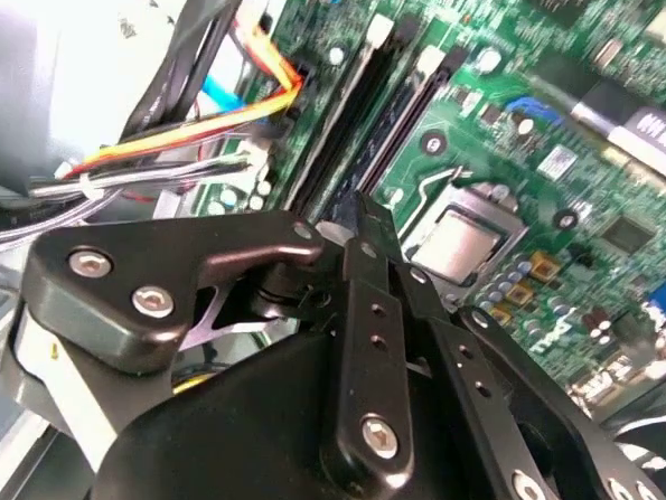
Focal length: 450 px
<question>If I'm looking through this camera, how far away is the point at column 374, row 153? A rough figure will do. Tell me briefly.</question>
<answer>It's roughly 19 centimeters from the lens.</answer>
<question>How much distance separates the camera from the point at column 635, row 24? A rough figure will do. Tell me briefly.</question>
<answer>16 centimeters, roughly.</answer>
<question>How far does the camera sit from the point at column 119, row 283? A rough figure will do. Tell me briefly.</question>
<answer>The point at column 119, row 283 sits about 7 centimeters away.</answer>
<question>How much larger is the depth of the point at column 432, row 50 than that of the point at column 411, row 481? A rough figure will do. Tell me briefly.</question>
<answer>I'd say 9 centimeters.</answer>
